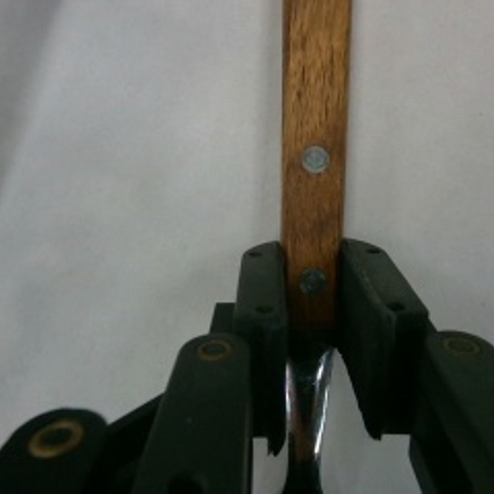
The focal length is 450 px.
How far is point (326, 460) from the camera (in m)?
0.110
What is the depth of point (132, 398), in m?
0.112
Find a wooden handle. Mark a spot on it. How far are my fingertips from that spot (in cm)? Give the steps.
Where the fingertips would meet: pixel (311, 277), depth ≈ 11.4 cm
Wooden handle: pixel (313, 29), depth ≈ 8.3 cm
Forward = object depth - fingertip depth = 8.3 - 11.4 = -3.1 cm
Right of the fingertips ≈ -0.2 cm
Down from the fingertips ≈ -4.8 cm
Total distance = √(forward² + right² + down²) = √((-3.1)² + (-0.2)² + (-4.8)²) = 5.7 cm
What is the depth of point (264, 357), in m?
0.071
